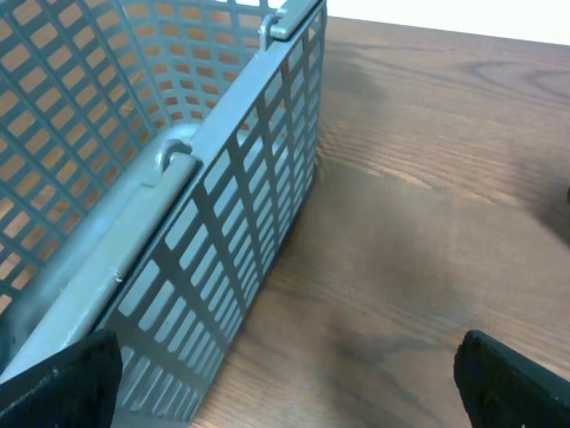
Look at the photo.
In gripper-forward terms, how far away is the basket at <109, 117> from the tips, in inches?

14.7 in along the approach axis.

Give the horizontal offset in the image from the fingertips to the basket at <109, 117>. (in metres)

Should be 0.202 m left.

